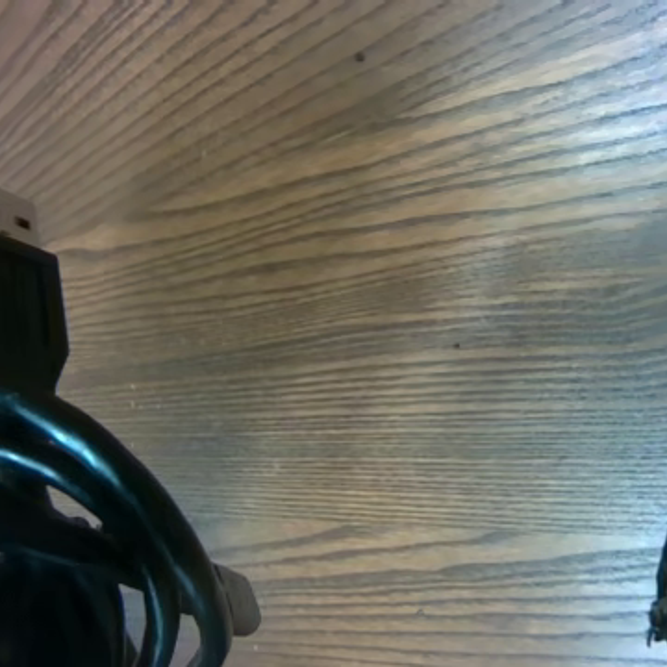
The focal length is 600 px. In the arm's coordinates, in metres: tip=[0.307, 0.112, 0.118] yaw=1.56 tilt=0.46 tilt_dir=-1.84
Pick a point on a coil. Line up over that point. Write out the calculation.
Coil: at (88, 484)
Spot straight below the gripper: (558, 328)
Offset right in the image ~ -0.038 m
Offset up in the image ~ 0.014 m, after correcting for the viewing angle (in raw pixels, the point is below the landing spot)
Image right, in the arm's axes = (cos(yaw), sin(yaw)) = (cos(1.56), sin(1.56)) = (0.011, 1.000)
Image up, in the arm's axes = (-sin(yaw), cos(yaw)) = (-1.000, 0.011)
Move = offset right * image right + offset up * image up = -0.038 * (0.011, 1.000) + 0.014 * (-1.000, 0.011) = (-0.014, -0.038) m
Target = tip + move = (0.307, 0.112) + (-0.014, -0.038) = (0.293, 0.074) m
Distance to move = sqrt((-0.014)**2 + (-0.038)**2) = 0.040 m
Lined up before the move (within 0.02 m)? 0.040 >= 0.02, so no
